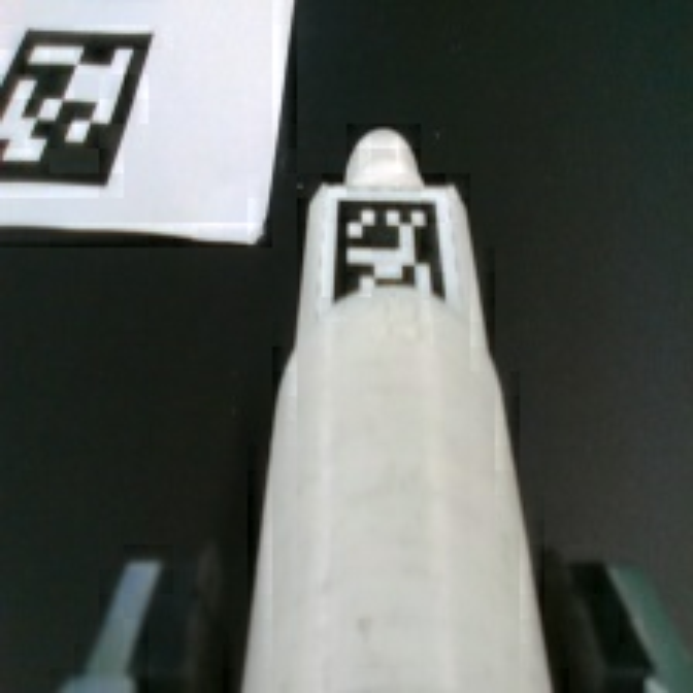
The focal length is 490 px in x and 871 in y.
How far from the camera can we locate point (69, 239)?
141 mm

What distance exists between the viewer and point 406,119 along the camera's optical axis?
161 millimetres

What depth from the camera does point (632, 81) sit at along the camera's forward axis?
0.549 ft

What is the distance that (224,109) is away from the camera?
0.163 metres

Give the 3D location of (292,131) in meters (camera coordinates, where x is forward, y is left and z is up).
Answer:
(0.159, 0.019, 0.038)

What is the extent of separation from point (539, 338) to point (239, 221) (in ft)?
0.280

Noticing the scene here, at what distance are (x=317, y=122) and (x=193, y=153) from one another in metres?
0.040

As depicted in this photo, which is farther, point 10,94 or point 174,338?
point 10,94

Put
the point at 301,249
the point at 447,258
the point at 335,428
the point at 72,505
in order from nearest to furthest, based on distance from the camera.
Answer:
the point at 335,428, the point at 447,258, the point at 72,505, the point at 301,249

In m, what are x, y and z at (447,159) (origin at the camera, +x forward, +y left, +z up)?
(0.153, -0.030, 0.032)

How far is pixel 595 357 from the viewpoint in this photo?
0.124m

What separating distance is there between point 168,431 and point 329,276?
0.054 meters

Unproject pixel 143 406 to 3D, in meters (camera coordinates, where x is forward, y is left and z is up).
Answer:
(0.120, 0.051, -0.009)

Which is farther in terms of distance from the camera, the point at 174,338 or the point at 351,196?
the point at 174,338

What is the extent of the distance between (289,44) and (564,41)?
9.9 centimetres

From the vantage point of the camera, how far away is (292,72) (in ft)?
0.560

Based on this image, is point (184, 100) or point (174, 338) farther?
point (184, 100)

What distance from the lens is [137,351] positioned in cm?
12.6

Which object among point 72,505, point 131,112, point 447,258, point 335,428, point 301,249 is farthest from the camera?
point 131,112

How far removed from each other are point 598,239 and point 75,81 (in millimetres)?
171

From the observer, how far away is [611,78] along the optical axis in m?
0.168

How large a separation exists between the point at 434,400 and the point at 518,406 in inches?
2.36

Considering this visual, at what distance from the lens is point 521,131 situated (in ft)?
0.519
